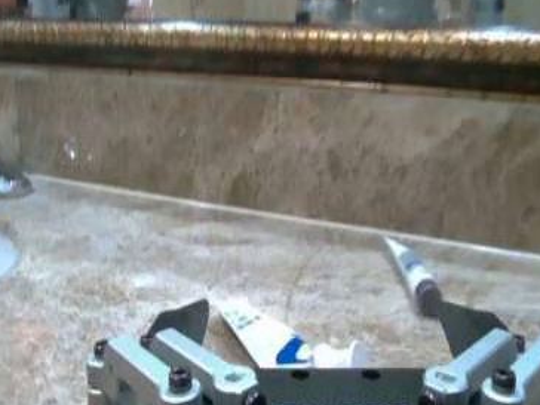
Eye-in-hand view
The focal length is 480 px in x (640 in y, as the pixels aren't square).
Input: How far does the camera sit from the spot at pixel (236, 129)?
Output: Looks like 61.7 centimeters.
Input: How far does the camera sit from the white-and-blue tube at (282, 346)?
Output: Looks like 35.9 centimeters.
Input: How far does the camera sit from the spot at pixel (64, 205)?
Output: Looks like 65.9 centimeters.
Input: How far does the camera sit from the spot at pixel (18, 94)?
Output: Looks like 74.9 centimeters.
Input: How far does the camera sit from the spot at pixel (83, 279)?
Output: Looks like 47.8 centimeters.
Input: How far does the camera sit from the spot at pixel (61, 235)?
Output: Looks like 57.5 centimeters.
